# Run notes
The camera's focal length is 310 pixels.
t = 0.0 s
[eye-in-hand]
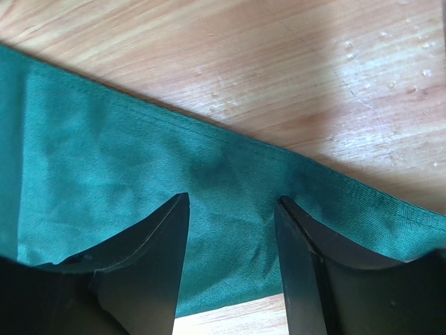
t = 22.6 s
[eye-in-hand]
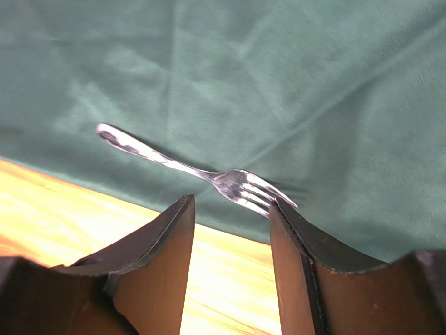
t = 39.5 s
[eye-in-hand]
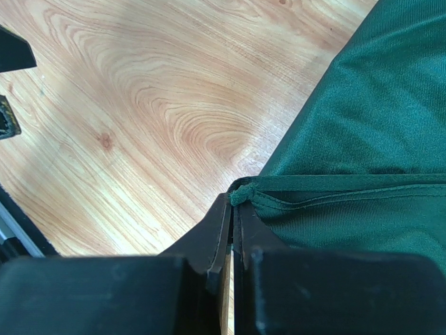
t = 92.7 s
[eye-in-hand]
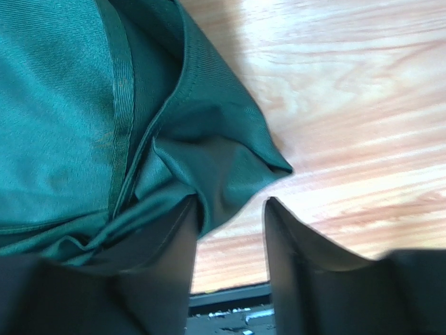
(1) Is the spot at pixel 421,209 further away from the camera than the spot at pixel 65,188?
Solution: Yep.
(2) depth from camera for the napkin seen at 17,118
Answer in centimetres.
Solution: Roughly 15.1 centimeters.
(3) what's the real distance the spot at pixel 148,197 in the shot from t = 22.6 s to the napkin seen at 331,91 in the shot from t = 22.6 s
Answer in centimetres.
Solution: Roughly 15.3 centimeters.
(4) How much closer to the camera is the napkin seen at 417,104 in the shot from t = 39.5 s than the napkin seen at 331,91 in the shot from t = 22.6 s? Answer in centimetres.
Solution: 2.7 centimeters.
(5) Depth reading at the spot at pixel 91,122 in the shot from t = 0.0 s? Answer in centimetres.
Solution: Roughly 16.0 centimeters.
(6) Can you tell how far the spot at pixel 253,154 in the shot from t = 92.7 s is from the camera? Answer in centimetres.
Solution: Roughly 17.0 centimeters.
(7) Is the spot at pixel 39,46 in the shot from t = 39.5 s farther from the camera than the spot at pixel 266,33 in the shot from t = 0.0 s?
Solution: Yep.
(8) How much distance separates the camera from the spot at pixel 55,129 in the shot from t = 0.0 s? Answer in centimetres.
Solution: Roughly 16.6 centimeters.
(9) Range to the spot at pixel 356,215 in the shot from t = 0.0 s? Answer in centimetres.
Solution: Roughly 14.3 centimeters.
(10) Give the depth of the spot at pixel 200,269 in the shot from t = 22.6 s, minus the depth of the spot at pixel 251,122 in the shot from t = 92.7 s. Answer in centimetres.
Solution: 8.0 centimeters.
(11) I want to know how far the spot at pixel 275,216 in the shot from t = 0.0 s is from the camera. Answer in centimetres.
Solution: Roughly 14.4 centimeters.
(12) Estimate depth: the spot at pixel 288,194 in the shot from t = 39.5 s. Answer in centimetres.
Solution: Roughly 17.0 centimeters.
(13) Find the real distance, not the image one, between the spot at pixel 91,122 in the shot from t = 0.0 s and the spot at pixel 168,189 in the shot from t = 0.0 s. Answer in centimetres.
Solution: Roughly 5.3 centimeters.
